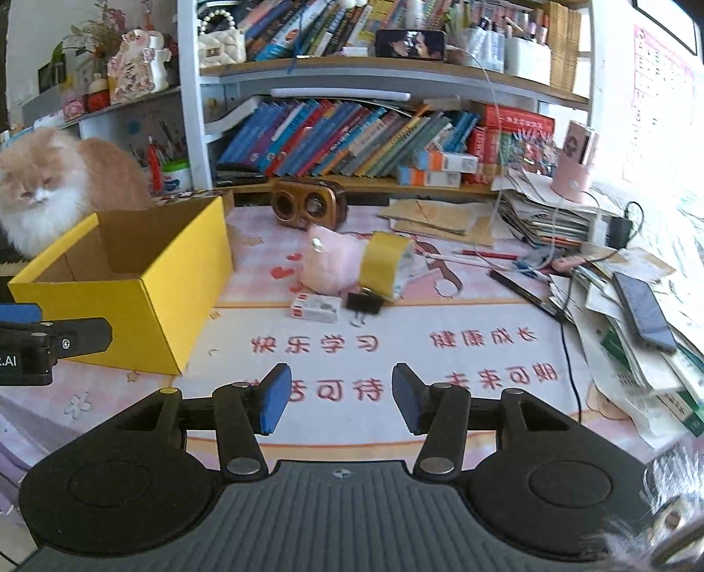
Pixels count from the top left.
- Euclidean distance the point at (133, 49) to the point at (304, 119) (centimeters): 46.2
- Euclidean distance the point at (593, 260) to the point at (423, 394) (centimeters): 51.9
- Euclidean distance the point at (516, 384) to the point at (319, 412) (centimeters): 19.9
